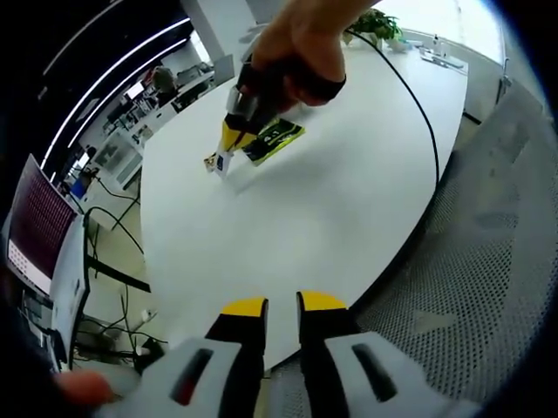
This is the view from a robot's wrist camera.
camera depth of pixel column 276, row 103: 195 mm
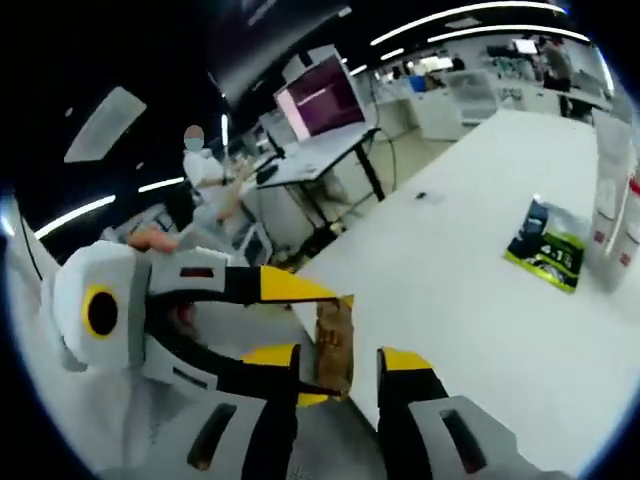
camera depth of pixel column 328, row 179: 1990 mm
